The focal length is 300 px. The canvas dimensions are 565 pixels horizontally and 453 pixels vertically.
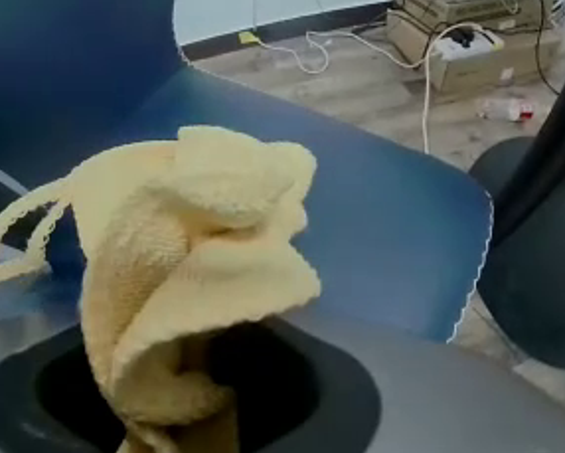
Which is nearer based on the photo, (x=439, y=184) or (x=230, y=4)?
(x=439, y=184)

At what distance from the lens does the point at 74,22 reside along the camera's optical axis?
0.187m

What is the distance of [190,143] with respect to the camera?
8.9 cm

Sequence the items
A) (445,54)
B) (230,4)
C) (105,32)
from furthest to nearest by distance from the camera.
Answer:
1. (230,4)
2. (445,54)
3. (105,32)

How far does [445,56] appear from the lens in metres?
0.768

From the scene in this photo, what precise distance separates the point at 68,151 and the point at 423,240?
14.09 inches

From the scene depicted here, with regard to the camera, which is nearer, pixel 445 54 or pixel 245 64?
pixel 445 54

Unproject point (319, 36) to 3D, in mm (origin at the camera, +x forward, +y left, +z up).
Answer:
(1046, -184, 718)

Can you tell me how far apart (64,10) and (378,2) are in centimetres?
119.1

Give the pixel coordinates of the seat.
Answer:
(336, 169)

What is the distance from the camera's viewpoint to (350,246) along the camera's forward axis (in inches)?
9.04

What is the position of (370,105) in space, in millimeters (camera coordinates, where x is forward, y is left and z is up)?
(888, -283, 349)

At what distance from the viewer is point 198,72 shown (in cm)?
34.1

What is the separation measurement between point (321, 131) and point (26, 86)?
29.7 cm

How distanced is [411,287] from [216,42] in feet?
3.748

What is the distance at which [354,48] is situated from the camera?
100.2 cm

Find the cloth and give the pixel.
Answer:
[188,248]

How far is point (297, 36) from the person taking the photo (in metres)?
1.049

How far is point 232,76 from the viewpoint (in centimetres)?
99.4
